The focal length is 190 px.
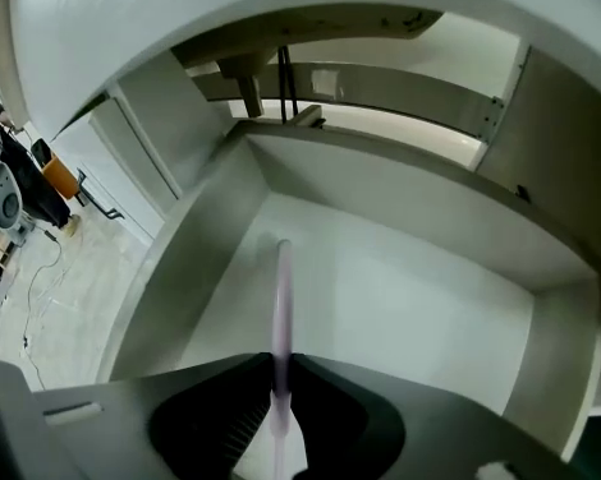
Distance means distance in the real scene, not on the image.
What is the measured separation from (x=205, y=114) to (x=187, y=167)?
3.8 centimetres

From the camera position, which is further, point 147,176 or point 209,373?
point 147,176

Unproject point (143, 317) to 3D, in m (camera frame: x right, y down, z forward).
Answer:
(-0.086, 0.041, 0.081)

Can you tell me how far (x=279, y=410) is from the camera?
0.09m

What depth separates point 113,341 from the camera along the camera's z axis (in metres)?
0.07

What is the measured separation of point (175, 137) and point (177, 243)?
2.51 inches

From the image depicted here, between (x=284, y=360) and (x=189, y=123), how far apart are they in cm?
15.3

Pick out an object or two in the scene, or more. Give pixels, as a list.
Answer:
- thin stick [281,305]
- drawer [425,313]

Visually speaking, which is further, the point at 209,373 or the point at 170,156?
the point at 170,156

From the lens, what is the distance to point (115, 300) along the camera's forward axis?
0.64m

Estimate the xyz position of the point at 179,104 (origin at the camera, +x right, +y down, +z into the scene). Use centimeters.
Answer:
(-6.8, -8.2, 9.0)

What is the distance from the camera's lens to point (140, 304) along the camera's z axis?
0.08 metres

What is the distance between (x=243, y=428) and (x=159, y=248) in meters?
0.11

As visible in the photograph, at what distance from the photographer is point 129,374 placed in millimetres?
72

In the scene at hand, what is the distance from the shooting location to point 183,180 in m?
0.11

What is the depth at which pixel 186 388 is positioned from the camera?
5.3 cm

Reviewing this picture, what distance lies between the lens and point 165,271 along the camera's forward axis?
9.2cm
